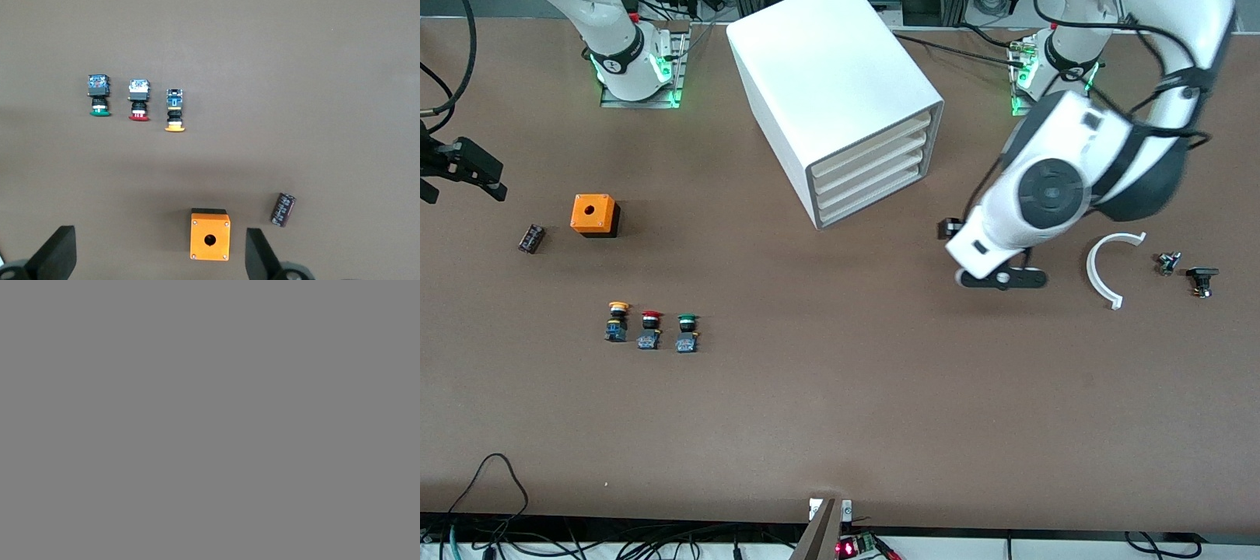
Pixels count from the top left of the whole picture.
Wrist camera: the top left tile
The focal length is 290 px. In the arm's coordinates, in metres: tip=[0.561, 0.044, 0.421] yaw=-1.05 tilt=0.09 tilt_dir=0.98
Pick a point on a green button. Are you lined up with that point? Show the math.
Green button: pixel (99, 94)
Going straight down, the gripper lands at: (183, 151)
Offset right in the picture ≈ -0.159 m
Offset up in the picture ≈ 0.113 m
Picture right, in the arm's axes = (cos(yaw), sin(yaw)) = (cos(-1.05), sin(-1.05)) = (0.498, -0.867)
Picture up, in the arm's axes = (-sin(yaw), cos(yaw)) = (0.867, 0.498)
Move = offset right × picture right + offset up × picture up = -0.159 × (0.498, -0.867) + 0.113 × (0.867, 0.498) = (0.019, 0.194) m
Target = tip + move = (0.561, 0.044) + (0.019, 0.194) = (0.580, 0.238) m
Distance to move = √(0.019² + 0.194²) = 0.195 m
Lined up (within 0.02 m)? 0.195 ≥ 0.02, so no
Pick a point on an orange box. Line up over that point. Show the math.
Orange box: pixel (210, 234)
Going straight down, the gripper lands at: (183, 151)
Offset right in the picture ≈ 0.050 m
Offset up in the picture ≈ -0.150 m
Picture right, in the arm's axes = (cos(yaw), sin(yaw)) = (cos(-1.05), sin(-1.05)) = (0.498, -0.867)
Picture up, in the arm's axes = (-sin(yaw), cos(yaw)) = (0.867, 0.498)
Move = offset right × picture right + offset up × picture up = 0.050 × (0.498, -0.867) + (-0.150) × (0.867, 0.498) = (-0.105, -0.118) m
Target = tip + move = (0.561, 0.044) + (-0.105, -0.118) = (0.456, -0.074) m
Distance to move = √((-0.105)² + (-0.118)²) = 0.158 m
Lined up before moving (within 0.02 m)? 0.158 ≥ 0.02, so no
